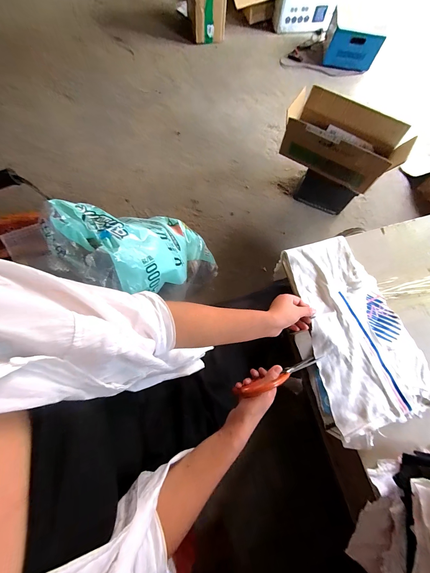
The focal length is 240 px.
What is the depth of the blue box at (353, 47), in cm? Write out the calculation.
Edge pixels: (327, 46), (376, 55)
True span: about 25.6 cm
Span in pixels = sqrt((376 - 327)^2 + (55 - 46)^2) = 50 px
Depth = focal length * true span / span in pixels = 240 * 25.6 / 50 = 122.9 cm
